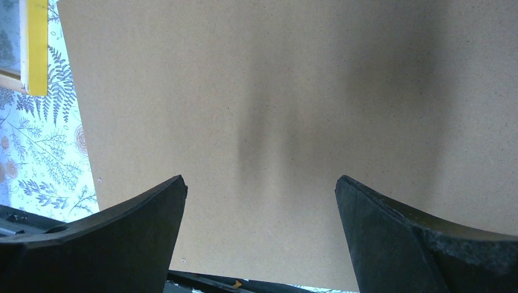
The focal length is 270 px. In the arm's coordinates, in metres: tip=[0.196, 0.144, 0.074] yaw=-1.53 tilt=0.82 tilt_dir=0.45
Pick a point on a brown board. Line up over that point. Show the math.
Brown board: at (259, 97)
Where the gripper would land: (294, 161)
Error right in the picture ~ -0.029 m
Error up in the picture ~ 0.050 m
Picture right, in the arm's axes = (cos(yaw), sin(yaw)) = (cos(-1.53), sin(-1.53)) = (0.041, -0.999)
Picture up, in the arm's axes = (-sin(yaw), cos(yaw)) = (0.999, 0.041)
Move = error right * picture right + error up * picture up = -0.029 * (0.041, -0.999) + 0.050 * (0.999, 0.041) = (0.049, 0.031) m
Target = tip + move = (0.196, 0.144) + (0.049, 0.031) = (0.245, 0.175) m
Distance to move = sqrt(0.049**2 + 0.031**2) = 0.058 m
Lined up before the move (within 0.02 m)? 0.058 >= 0.02, so no
